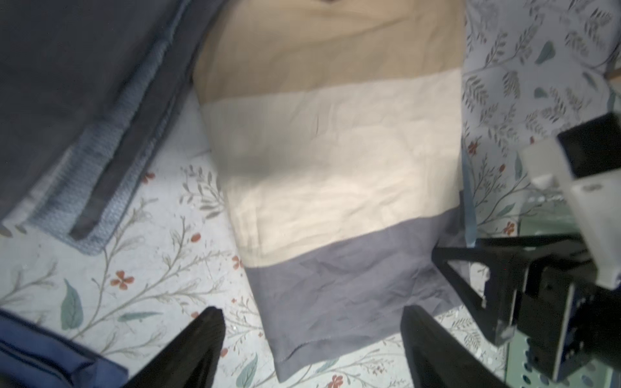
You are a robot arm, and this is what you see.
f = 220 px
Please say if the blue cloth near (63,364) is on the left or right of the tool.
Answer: left
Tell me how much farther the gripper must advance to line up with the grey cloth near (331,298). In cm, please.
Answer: around 7 cm
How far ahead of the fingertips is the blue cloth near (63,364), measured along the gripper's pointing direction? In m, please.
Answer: around 0.02 m
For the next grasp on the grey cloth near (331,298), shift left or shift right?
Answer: right
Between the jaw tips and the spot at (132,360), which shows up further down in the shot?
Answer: the spot at (132,360)
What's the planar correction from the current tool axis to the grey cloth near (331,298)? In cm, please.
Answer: 2 cm to the right, then 8 cm down
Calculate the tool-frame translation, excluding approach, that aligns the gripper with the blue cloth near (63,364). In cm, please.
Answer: 17 cm to the left, then 8 cm down
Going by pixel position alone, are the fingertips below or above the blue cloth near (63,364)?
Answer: above
